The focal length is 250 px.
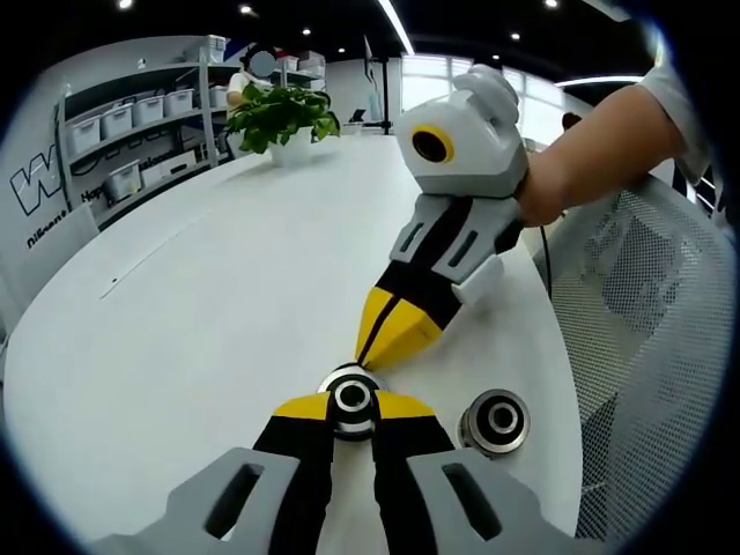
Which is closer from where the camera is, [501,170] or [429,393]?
[501,170]

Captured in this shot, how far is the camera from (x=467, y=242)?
0.13m

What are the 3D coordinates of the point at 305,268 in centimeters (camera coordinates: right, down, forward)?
(-6.2, -1.5, 24.9)

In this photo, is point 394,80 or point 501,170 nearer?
point 501,170

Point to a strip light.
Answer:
(393,21)

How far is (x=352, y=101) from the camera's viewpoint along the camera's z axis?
424.4 centimetres

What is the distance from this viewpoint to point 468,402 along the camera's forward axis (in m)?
0.14

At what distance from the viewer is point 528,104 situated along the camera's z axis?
3.35 metres

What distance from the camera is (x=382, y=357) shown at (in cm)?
14.0

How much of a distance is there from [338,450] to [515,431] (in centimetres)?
10.1

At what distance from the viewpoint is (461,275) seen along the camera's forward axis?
0.389 feet

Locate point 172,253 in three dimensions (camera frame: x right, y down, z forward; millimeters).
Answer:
(-300, -46, 293)

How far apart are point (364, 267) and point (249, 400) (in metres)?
0.17

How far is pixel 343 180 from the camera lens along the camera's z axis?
0.51 metres

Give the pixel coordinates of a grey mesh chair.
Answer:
[659,301]

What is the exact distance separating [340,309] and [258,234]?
0.20 m

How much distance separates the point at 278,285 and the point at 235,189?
46.9cm

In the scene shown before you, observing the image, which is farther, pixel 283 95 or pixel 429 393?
pixel 283 95

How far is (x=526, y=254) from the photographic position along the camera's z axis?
27.5 centimetres
